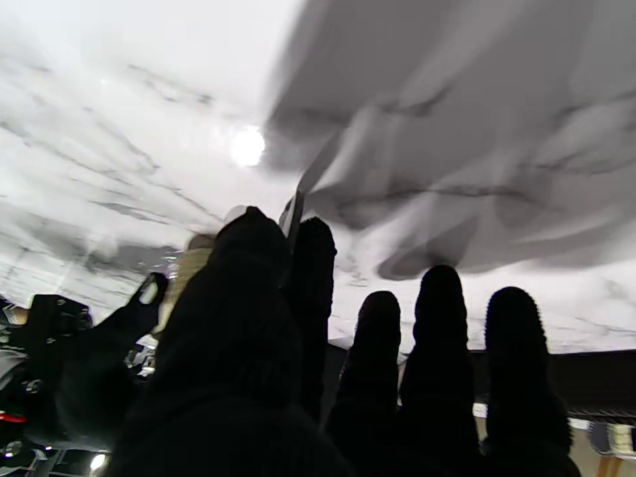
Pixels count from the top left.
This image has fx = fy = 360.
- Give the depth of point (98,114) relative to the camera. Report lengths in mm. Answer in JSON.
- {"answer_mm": 122}
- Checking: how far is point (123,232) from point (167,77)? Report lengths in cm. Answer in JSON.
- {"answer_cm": 14.0}
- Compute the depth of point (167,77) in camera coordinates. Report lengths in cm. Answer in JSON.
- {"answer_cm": 9.9}
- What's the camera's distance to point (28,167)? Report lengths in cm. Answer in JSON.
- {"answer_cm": 17.1}
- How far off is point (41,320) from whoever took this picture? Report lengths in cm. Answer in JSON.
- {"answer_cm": 26.9}
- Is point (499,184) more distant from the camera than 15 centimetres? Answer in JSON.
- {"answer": false}
